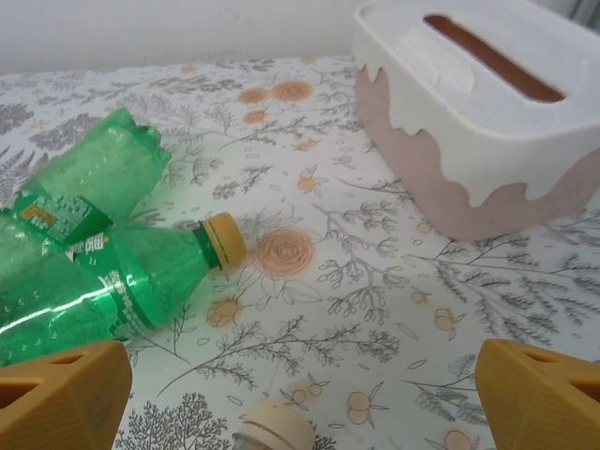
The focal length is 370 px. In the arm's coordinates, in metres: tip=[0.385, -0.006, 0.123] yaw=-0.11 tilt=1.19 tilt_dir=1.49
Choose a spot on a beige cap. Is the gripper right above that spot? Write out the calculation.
Beige cap: pixel (272, 427)
Where the gripper would land: (318, 436)
Offset right in the picture ~ -0.018 m
Offset up in the picture ~ 0.002 m
Picture right, in the arm's axes = (cos(yaw), sin(yaw)) = (cos(-0.11), sin(-0.11)) = (0.994, -0.110)
Picture up, in the arm's axes = (-sin(yaw), cos(yaw)) = (0.110, 0.994)
Move = offset right * picture right + offset up * picture up = -0.018 * (0.994, -0.110) + 0.002 * (0.110, 0.994) = (-0.018, 0.004) m
New position = tip + move = (0.385, -0.006) + (-0.018, 0.004) = (0.367, -0.002) m
Length of the move = sqrt((-0.018)**2 + 0.004**2) = 0.018 m
Lined up (within 0.02 m)? 0.018 < 0.02, so yes
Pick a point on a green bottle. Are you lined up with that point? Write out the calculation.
Green bottle: pixel (103, 291)
Where the gripper would land: (318, 436)
Offset right in the picture ~ -0.099 m
Offset up in the picture ~ 0.056 m
Picture right, in the arm's axes = (cos(yaw), sin(yaw)) = (cos(-0.11), sin(-0.11)) = (0.994, -0.110)
Picture up, in the arm's axes = (-sin(yaw), cos(yaw)) = (0.110, 0.994)
Move = offset right * picture right + offset up * picture up = -0.099 * (0.994, -0.110) + 0.056 * (0.110, 0.994) = (-0.092, 0.067) m
New position = tip + move = (0.385, -0.006) + (-0.092, 0.067) = (0.293, 0.061) m
Length of the move = sqrt((-0.092)**2 + 0.067**2) = 0.114 m
Lined up (within 0.02 m)? 0.114 >= 0.02, so no
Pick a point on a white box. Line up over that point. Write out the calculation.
White box: pixel (478, 141)
Where the gripper would land: (318, 436)
Offset right in the picture ~ 0.085 m
Offset up in the picture ~ 0.113 m
Picture right, in the arm's axes = (cos(yaw), sin(yaw)) = (cos(-0.11), sin(-0.11)) = (0.994, -0.110)
Picture up, in the arm's axes = (-sin(yaw), cos(yaw)) = (0.110, 0.994)
Move = offset right * picture right + offset up * picture up = 0.085 * (0.994, -0.110) + 0.113 * (0.110, 0.994) = (0.097, 0.103) m
New position = tip + move = (0.385, -0.006) + (0.097, 0.103) = (0.482, 0.097) m
Length of the move = sqrt(0.097**2 + 0.103**2) = 0.141 m
Already lined up (within 0.02 m)? 0.141 >= 0.02, so no
